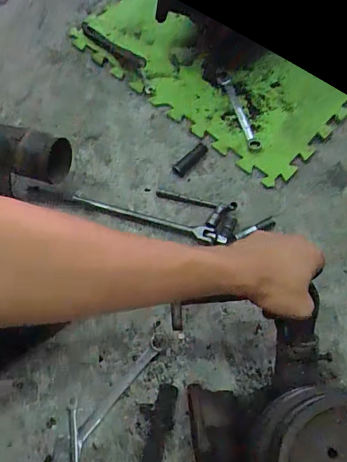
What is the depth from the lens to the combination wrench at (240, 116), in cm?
74.0
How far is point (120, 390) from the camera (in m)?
0.540
